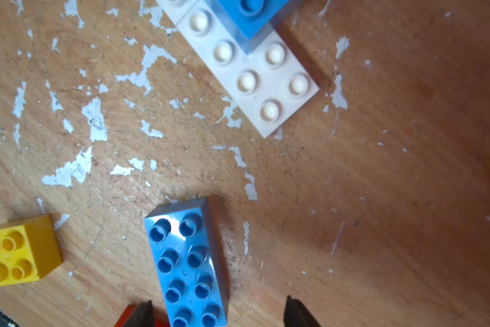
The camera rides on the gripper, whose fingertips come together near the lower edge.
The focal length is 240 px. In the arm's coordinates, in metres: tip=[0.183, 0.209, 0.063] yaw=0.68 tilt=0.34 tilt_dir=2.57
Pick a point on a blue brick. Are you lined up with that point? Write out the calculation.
Blue brick: pixel (189, 268)
Going straight down, the gripper lands at: (231, 252)
Error right in the image ≈ -0.020 m
Error up in the image ≈ 0.001 m
Image right, in the arm's axes = (cos(yaw), sin(yaw)) = (cos(0.68), sin(0.68)) = (0.778, 0.629)
Image up, in the arm's axes = (-sin(yaw), cos(yaw)) = (-0.629, 0.778)
Move = error right · image right + error up · image up = -0.020 · (0.778, 0.629) + 0.001 · (-0.629, 0.778) = (-0.016, -0.012) m
Goal = tip + move = (0.183, 0.209) + (-0.016, -0.012) = (0.167, 0.197) m
Length of the move = √((-0.016)² + (-0.012)²) = 0.02000 m
Lined up (within 0.02 m)? 0.02000 ≥ 0.02, so no
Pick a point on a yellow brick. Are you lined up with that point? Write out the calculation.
Yellow brick: pixel (19, 249)
Going straight down, the gripper lands at: (231, 252)
Error right in the image ≈ -0.121 m
Error up in the image ≈ 0.004 m
Image right, in the arm's axes = (cos(yaw), sin(yaw)) = (cos(0.68), sin(0.68)) = (0.778, 0.629)
Image up, in the arm's axes = (-sin(yaw), cos(yaw)) = (-0.629, 0.778)
Move = error right · image right + error up · image up = -0.121 · (0.778, 0.629) + 0.004 · (-0.629, 0.778) = (-0.097, -0.073) m
Goal = tip + move = (0.183, 0.209) + (-0.097, -0.073) = (0.086, 0.136) m
Length of the move = √((-0.097)² + (-0.073)²) = 0.121 m
Lined up (within 0.02 m)? 0.121 ≥ 0.02, so no
